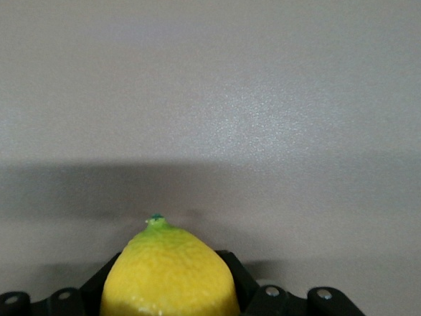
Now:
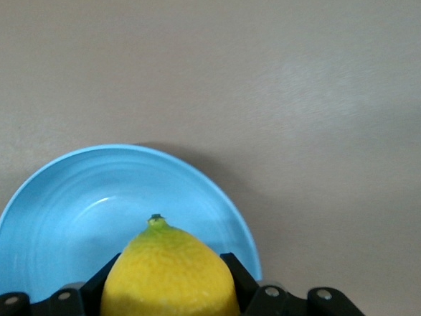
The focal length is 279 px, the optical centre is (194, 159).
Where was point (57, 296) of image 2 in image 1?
on the gripper
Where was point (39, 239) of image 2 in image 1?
out of view
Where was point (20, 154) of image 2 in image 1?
out of view
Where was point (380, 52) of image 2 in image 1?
[3, 28]
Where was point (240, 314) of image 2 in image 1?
on the gripper
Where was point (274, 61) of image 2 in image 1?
out of view
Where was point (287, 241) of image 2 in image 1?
out of view
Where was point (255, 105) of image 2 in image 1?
out of view
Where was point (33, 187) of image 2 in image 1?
out of view
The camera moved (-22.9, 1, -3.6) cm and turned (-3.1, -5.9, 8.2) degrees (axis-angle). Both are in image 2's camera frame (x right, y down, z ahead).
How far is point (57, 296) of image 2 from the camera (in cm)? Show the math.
In image 1: it moves with the camera, so can't triangulate
Estimated depth ~ 10.4 cm
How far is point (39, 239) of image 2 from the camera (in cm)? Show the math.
In image 1: out of view, so can't triangulate
Estimated depth ~ 21.3 cm
